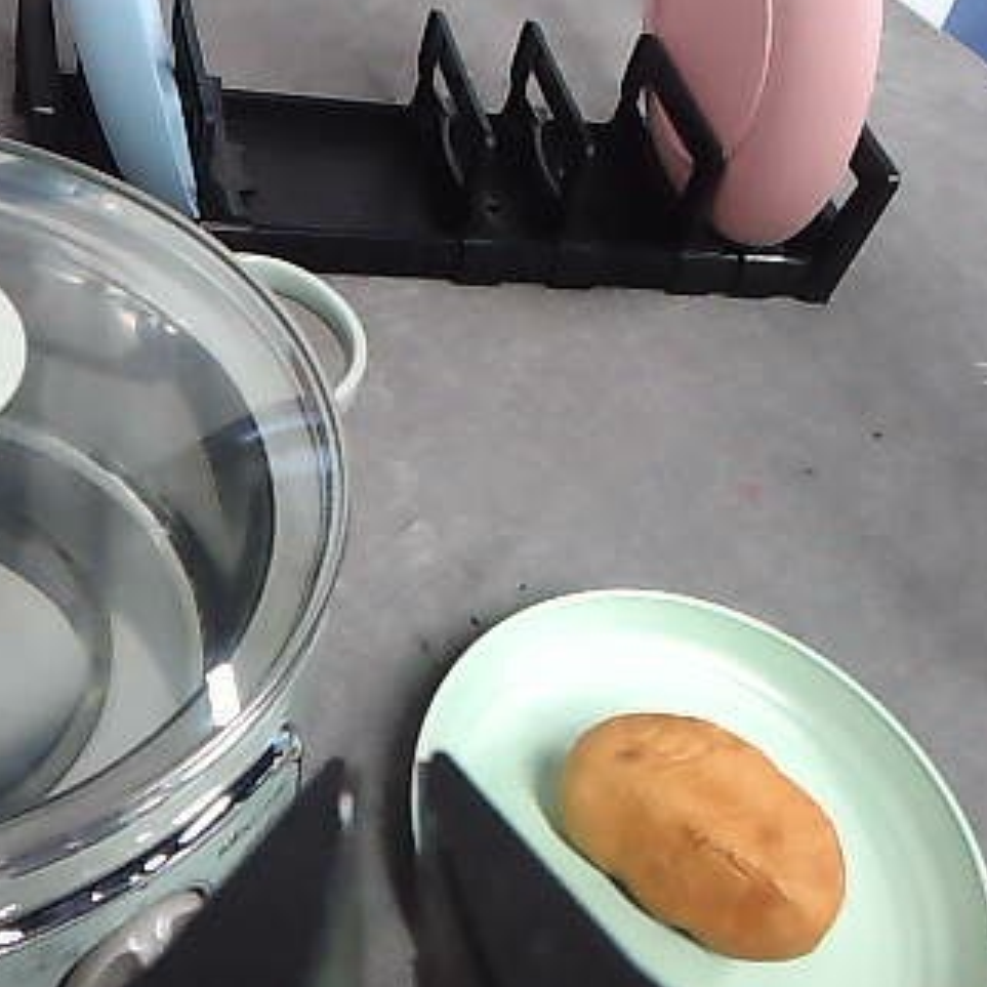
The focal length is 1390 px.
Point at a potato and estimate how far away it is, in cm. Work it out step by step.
Pixel: (727, 853)
Endpoints: (641, 905), (770, 761)
Apparent size = √((770 − 641)² + (905 − 761)²) = 193 px
True size ≈ 6.3 cm
Distance from the camera = focal length × true size ÷ apparent size = 1390 × 6.3 ÷ 193 = 45.4 cm
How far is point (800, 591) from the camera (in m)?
0.584
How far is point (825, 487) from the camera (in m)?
0.632
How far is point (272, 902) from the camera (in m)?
0.099
